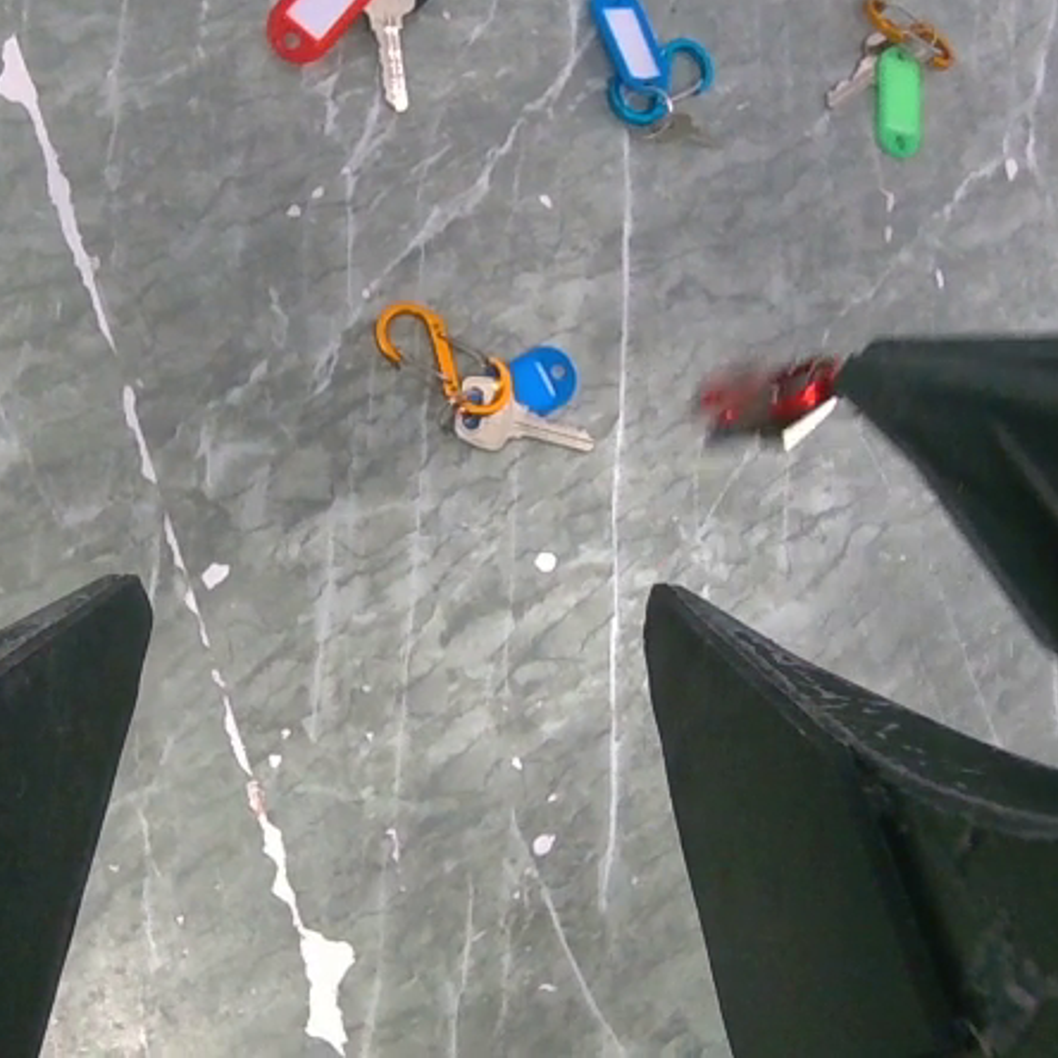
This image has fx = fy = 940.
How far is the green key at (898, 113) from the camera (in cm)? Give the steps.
Real span ≈ 4.8 cm
Endpoints: (898, 46), (898, 156)
Span in pixels = 156 - 46 = 110 px
Depth = focal length × real span / span in pixels = 940 × 4.8 / 110 = 41.0 cm
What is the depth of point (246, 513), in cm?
29.3
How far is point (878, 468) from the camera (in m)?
0.378
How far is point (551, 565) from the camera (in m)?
0.325
